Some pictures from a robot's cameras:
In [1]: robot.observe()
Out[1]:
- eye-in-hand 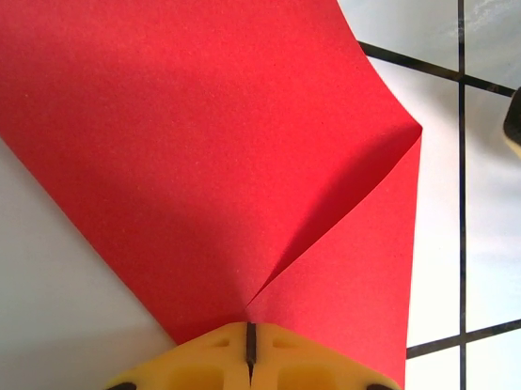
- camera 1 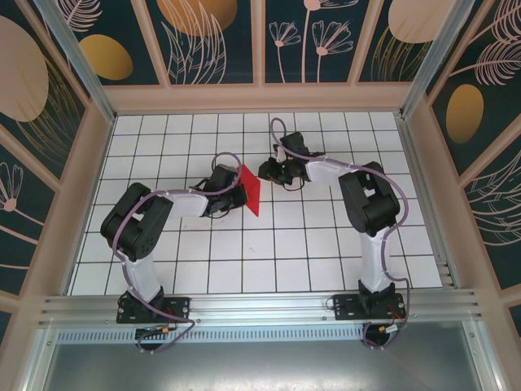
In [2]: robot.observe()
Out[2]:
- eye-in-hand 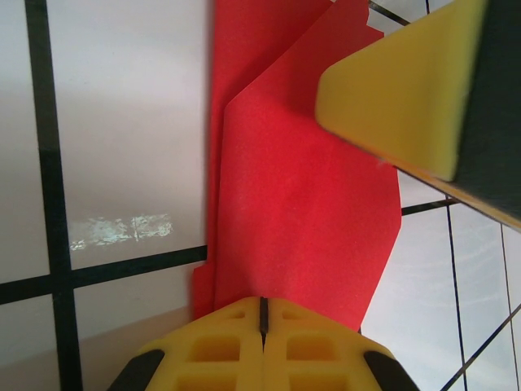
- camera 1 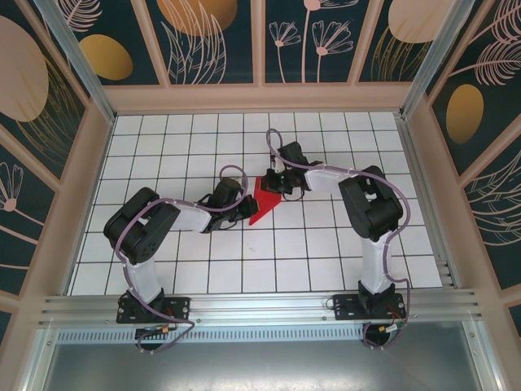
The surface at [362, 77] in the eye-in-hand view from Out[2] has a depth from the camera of 8 cm.
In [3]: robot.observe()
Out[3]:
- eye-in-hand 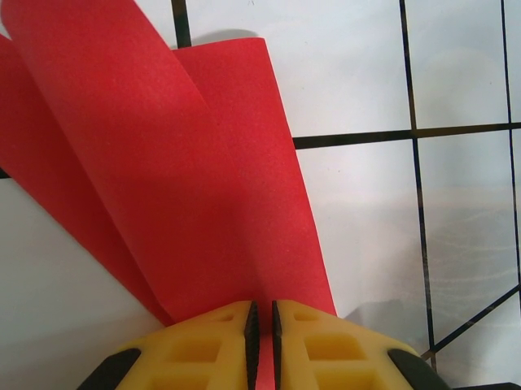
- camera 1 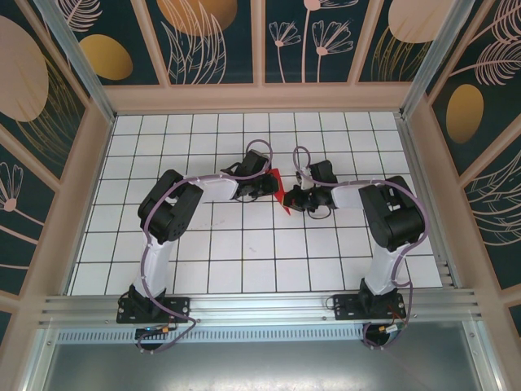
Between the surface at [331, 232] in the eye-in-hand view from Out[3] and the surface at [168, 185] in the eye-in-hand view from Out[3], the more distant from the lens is the surface at [331, 232] in the eye-in-hand view from Out[3].
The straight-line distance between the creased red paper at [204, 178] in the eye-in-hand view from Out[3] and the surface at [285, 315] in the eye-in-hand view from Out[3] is 4 cm.
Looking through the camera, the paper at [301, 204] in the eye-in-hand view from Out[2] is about 11 cm away.
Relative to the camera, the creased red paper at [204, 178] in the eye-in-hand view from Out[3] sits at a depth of 8 cm.
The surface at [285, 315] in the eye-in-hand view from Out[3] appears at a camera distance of 8 cm.
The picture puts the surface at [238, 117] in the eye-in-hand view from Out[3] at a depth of 9 cm.
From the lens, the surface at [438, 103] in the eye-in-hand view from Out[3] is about 15 cm away.
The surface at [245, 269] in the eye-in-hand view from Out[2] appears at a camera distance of 9 cm.
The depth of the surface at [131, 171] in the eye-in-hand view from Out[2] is 8 cm.
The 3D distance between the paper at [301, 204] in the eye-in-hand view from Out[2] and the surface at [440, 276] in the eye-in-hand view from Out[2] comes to 12 cm.
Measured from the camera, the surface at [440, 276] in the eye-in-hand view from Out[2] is 18 cm away.
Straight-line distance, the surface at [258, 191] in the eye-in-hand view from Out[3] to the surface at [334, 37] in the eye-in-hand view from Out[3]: 7 cm.
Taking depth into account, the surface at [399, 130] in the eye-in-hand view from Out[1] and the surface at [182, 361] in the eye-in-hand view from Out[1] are 10 cm apart.
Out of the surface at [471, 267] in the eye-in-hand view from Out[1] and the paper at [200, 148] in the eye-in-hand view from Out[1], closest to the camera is the paper at [200, 148] in the eye-in-hand view from Out[1].
